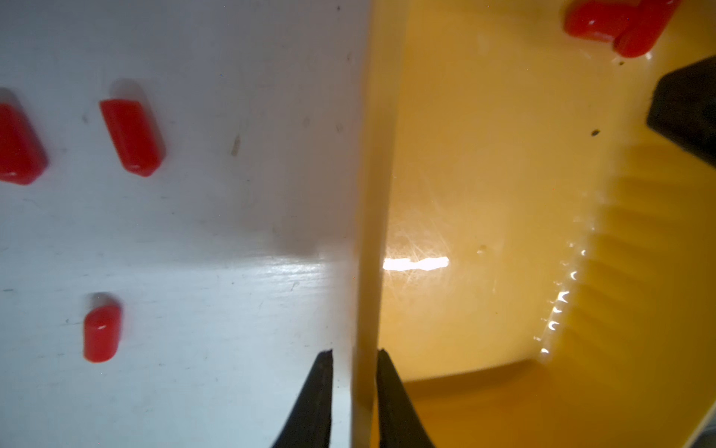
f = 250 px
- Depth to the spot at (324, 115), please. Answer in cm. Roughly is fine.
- 10 centimetres
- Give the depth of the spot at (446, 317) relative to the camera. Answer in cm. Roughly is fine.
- 14 centimetres
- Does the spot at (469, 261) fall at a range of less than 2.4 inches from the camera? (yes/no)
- no
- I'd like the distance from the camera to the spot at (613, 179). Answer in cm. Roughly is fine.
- 13 centimetres
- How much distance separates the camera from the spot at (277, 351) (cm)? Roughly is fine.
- 14 centimetres
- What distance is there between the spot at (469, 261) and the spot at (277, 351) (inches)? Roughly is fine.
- 4 inches
